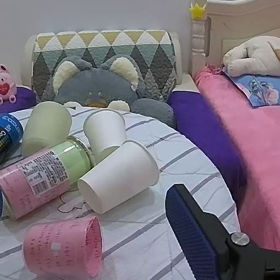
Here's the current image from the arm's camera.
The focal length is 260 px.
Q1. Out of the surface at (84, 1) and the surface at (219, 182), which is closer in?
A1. surface at (219, 182)

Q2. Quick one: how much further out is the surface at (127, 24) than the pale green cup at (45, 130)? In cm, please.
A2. 80.9

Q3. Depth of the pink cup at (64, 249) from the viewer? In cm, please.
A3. 20.7

